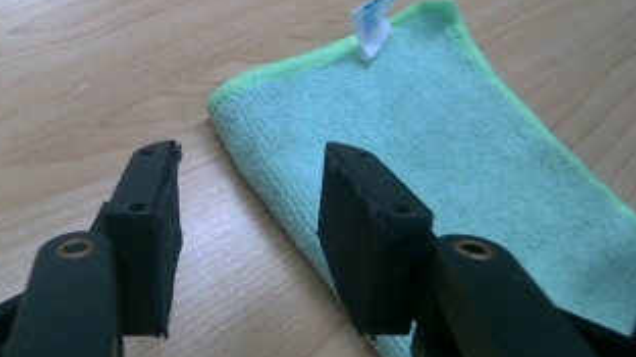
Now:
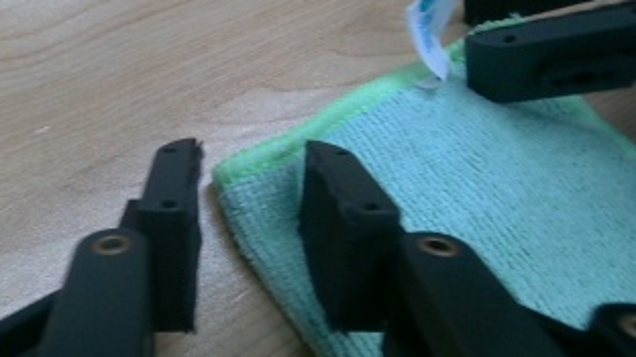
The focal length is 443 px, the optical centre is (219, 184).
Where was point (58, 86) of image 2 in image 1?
[92, 59]
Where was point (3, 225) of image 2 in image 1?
[59, 145]
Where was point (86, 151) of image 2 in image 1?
[113, 101]
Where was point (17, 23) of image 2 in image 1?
[62, 18]
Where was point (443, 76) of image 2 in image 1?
[369, 51]
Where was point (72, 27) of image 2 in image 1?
[100, 21]
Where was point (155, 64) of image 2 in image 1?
[160, 45]
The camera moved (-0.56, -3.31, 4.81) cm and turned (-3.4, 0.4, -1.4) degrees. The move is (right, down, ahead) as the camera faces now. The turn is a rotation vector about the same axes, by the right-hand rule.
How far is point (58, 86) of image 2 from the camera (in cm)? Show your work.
Match in image 1: (92, 59)
Lens distortion: small
Without the rotation = (92, 59) rotated by (3.4, -0.4, 1.4) degrees = (90, 27)
Disparity in y = 27 - 86 = -59 px
Pixels from centre = 27 - 184 = -157 px
Depth = (focal length · move down - pixels from centre · move ahead) / disparity = (443 · (-3.31) - (-157) · 4.81) / (-59) = (-1466.33 - (-755.17)) / (-59) = -711.16 / (-59) = 12.1 cm
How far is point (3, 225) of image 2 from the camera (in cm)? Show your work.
Match in image 1: (59, 145)
Lens distortion: small
Without the rotation = (59, 145) rotated by (3.4, -0.4, 1.4) degrees = (56, 114)
Disparity in y = 114 - 225 = -111 px
Pixels from centre = 114 - 184 = -70 px
Depth = (focal length · move down - pixels from centre · move ahead) / disparity = (443 · (-3.31) - (-70) · 4.81) / (-111) = (-1466.33 - (-336.7)) / (-111) = -1129.63 / (-111) = 10.2 cm
